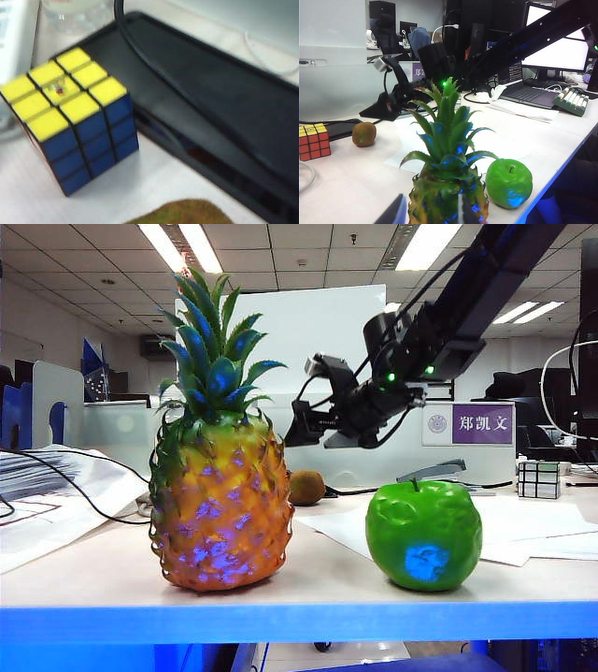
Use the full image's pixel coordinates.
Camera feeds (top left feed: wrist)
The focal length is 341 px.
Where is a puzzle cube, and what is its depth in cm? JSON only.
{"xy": [72, 118], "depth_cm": 18.2}
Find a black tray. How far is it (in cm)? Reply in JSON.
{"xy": [252, 122], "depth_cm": 24.0}
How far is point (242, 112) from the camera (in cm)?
24.6
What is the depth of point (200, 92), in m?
0.263
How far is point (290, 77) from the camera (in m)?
0.276
